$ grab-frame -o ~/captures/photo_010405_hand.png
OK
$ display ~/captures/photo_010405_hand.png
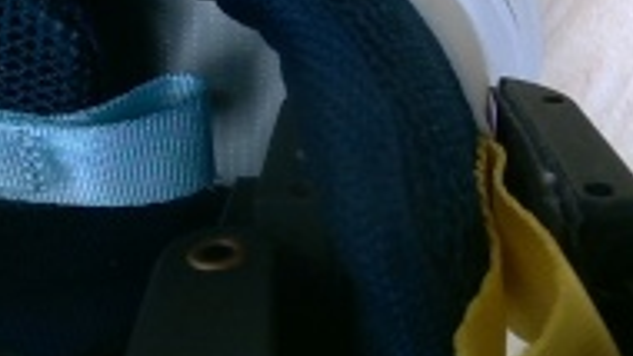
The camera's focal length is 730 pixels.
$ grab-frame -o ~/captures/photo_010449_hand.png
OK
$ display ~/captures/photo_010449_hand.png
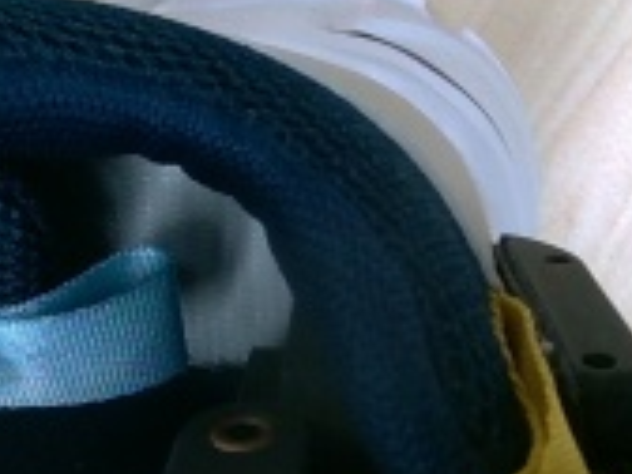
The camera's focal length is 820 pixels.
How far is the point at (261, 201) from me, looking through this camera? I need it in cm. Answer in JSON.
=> {"estimate_cm": 8.1}
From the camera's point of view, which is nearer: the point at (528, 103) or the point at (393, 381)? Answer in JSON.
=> {"estimate": "point at (393, 381)"}
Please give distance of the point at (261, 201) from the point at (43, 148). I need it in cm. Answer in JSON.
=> {"estimate_cm": 2.2}
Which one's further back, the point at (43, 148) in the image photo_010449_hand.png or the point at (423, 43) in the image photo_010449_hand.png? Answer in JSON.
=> {"estimate": "point at (423, 43) in the image photo_010449_hand.png"}
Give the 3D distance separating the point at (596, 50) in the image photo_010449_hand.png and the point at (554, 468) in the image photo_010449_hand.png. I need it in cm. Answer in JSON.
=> {"estimate_cm": 11.4}
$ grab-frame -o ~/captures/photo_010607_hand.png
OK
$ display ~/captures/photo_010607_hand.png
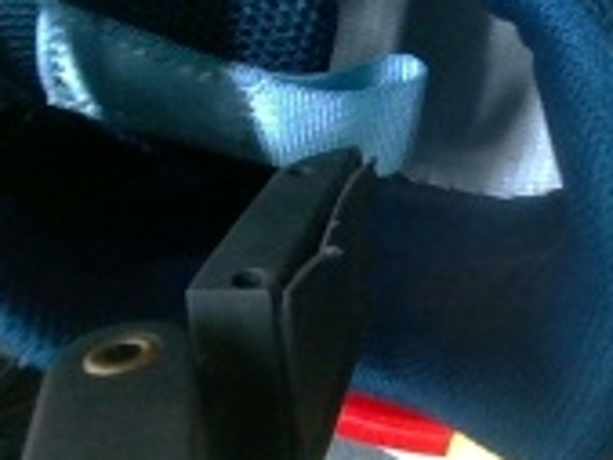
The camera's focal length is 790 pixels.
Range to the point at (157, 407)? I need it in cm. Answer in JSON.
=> {"estimate_cm": 6.7}
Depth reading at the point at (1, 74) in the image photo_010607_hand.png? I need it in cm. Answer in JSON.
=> {"estimate_cm": 10.8}
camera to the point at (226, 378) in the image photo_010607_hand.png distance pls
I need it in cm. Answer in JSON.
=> {"estimate_cm": 7.5}
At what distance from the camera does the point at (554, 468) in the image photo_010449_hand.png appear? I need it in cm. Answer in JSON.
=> {"estimate_cm": 6.7}
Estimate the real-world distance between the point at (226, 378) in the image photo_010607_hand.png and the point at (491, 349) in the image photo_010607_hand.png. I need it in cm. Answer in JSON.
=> {"estimate_cm": 3.9}
